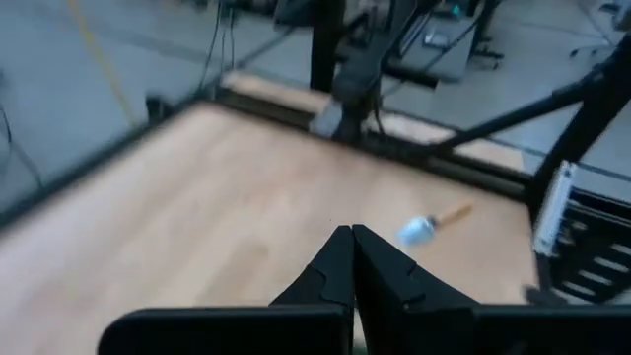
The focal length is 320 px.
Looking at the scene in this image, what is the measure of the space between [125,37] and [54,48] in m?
0.598

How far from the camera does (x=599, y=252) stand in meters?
0.580

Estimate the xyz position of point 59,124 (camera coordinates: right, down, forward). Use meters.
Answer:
(-1.677, -0.360, 2.045)

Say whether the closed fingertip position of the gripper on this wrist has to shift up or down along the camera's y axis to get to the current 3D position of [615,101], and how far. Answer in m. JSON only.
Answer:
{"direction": "up", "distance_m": 0.130}

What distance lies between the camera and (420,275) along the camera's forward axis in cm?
6.9

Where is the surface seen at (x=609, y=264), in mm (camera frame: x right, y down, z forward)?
(540, 156, 583)

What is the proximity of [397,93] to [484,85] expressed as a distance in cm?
94.4

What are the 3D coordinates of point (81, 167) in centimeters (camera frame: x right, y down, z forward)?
(-39.9, -2.2, 53.1)

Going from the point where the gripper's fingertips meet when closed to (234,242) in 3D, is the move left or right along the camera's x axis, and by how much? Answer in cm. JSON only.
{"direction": "left", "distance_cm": 13.4}

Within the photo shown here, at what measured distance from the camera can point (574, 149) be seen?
1.640ft

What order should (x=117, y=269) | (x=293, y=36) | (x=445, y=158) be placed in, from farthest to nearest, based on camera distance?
(x=293, y=36) > (x=445, y=158) > (x=117, y=269)

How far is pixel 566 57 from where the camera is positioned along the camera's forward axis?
374.9 cm

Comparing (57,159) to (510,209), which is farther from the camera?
(57,159)

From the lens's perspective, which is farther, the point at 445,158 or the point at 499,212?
the point at 445,158

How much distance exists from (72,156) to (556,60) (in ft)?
15.492

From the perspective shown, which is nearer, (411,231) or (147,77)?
(411,231)

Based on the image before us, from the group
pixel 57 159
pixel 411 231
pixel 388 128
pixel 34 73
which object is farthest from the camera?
pixel 34 73

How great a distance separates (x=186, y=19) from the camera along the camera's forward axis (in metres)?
3.698

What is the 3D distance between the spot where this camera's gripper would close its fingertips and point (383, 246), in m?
0.024

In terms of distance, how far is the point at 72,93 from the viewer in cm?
232.1

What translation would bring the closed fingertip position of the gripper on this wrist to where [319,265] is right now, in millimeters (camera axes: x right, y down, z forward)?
(-10, 1, -34)

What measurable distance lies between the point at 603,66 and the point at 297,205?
481mm

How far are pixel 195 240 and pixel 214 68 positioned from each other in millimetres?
2700

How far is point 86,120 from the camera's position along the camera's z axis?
2100mm

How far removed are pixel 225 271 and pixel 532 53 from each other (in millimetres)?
4552

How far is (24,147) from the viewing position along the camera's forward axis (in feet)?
6.071

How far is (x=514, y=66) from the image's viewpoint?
3.412 metres
